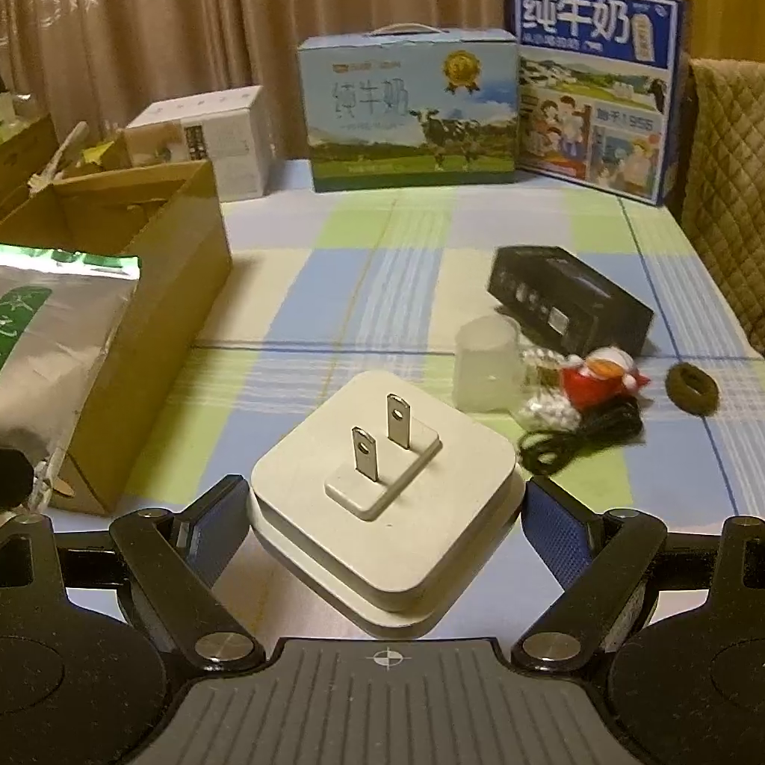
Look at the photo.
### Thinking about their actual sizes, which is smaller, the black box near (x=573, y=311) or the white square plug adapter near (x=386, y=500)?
white square plug adapter

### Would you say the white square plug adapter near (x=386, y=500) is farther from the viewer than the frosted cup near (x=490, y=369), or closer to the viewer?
closer

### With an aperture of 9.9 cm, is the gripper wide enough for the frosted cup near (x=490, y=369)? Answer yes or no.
Yes

